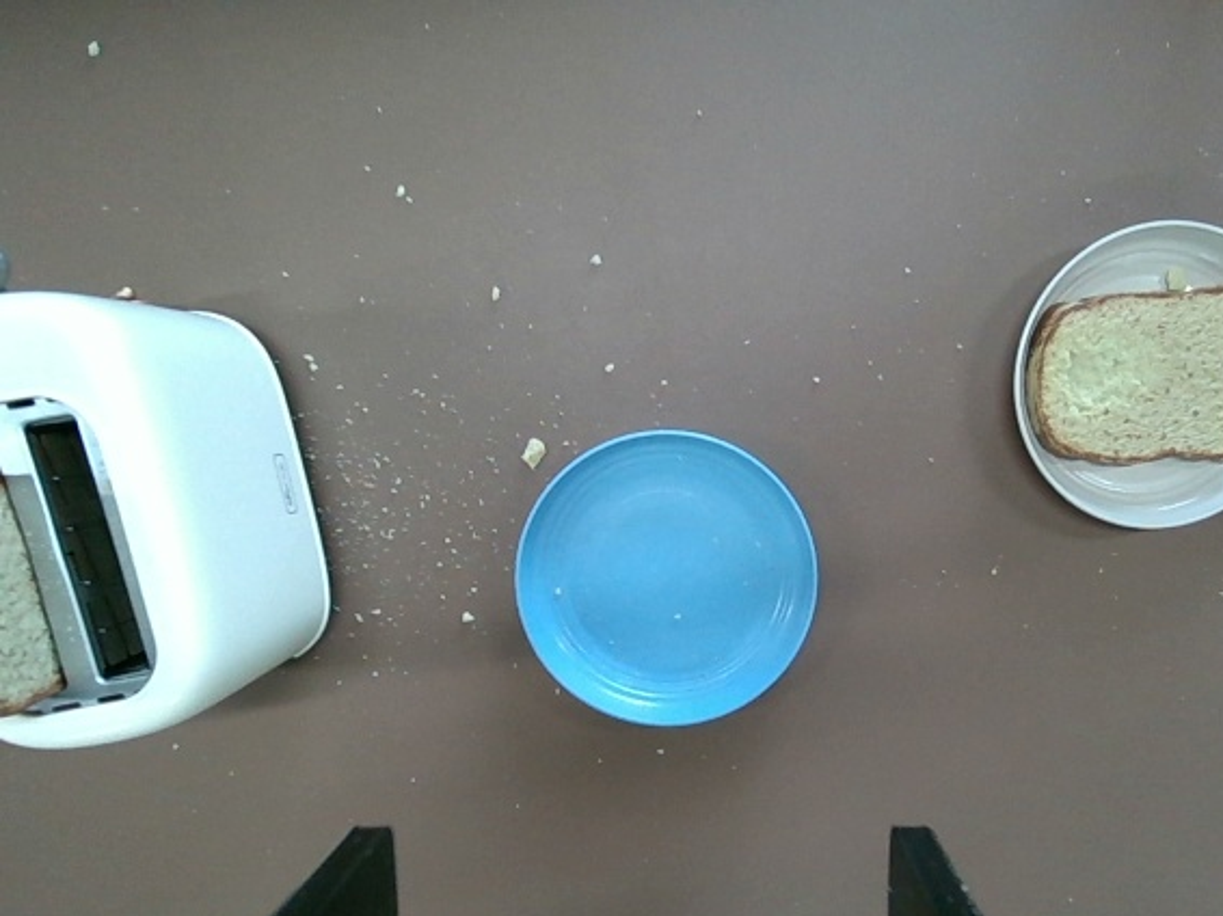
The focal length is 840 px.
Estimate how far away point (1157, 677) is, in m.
0.59
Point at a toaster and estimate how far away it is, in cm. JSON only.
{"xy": [152, 463], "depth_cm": 39.8}
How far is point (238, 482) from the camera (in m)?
0.46
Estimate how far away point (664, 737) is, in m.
0.59
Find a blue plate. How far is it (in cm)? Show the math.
Position in the image: (664, 573)
Edges: (517, 577), (815, 577)
Apparent span = 815 − 517 = 298 px
Physical span ≈ 19.7 cm
Distance = focal length × physical span / apparent span = 840 × 19.7 / 298 = 55.5 cm
